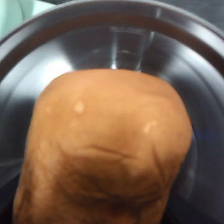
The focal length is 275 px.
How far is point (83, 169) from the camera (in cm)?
6.8
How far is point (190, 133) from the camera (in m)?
0.075
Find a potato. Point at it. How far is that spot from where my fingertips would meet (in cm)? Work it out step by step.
Where the fingertips would meet: pixel (82, 178), depth: about 12.3 cm
Potato: pixel (103, 161), depth: about 6.7 cm
Forward = object depth - fingertip depth = 6.7 - 12.3 = -5.6 cm
Right of the fingertips: about 0.4 cm
Down from the fingertips: about -1.8 cm
Straight-line distance = sqrt(forward^2 + right^2 + down^2) = sqrt((-5.6)^2 + 0.4^2 + (-1.8)^2) = 5.9 cm
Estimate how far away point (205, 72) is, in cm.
11.7
